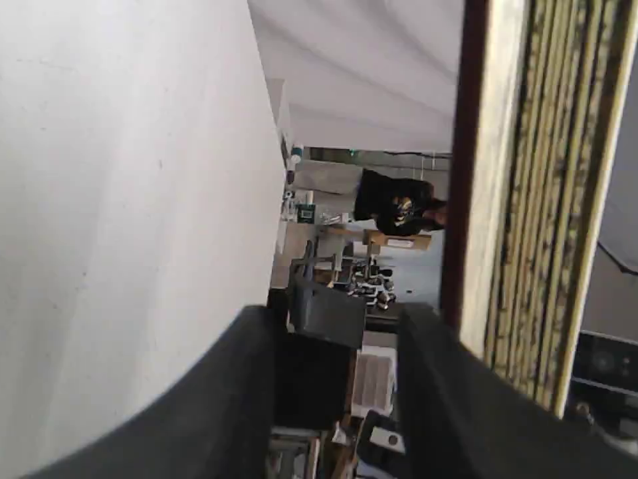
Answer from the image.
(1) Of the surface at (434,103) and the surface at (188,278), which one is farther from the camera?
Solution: The surface at (434,103)
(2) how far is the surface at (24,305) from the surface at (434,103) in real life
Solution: Roughly 256.3 cm
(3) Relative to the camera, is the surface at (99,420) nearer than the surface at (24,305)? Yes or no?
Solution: No
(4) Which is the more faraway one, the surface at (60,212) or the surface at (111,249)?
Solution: The surface at (111,249)
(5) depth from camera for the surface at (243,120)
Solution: Roughly 56.7 cm
